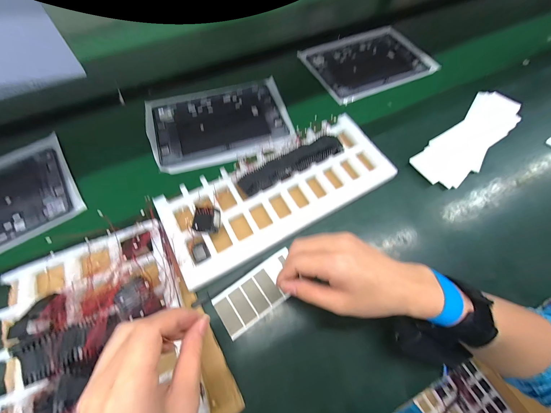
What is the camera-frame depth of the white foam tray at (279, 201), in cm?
38.8
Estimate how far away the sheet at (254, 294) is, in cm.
33.2
